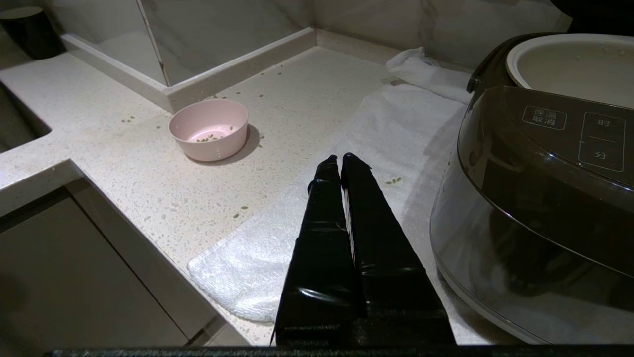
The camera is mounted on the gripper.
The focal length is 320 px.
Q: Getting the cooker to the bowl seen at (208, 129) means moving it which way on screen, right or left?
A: left
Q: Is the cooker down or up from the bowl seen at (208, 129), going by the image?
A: down
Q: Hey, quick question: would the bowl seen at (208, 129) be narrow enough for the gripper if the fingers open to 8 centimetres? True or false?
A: false
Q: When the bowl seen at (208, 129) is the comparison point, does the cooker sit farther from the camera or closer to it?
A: closer
